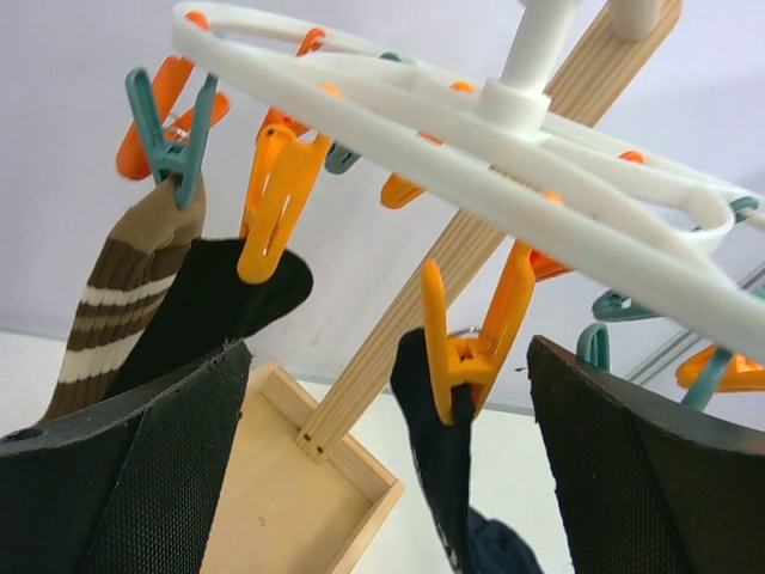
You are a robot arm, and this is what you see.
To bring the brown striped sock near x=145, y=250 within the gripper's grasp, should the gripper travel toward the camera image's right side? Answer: no
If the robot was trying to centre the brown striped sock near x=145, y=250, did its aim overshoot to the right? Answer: yes
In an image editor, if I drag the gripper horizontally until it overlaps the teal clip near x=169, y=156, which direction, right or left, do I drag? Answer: left
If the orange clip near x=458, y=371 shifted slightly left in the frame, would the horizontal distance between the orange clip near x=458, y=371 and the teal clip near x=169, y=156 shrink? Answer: yes
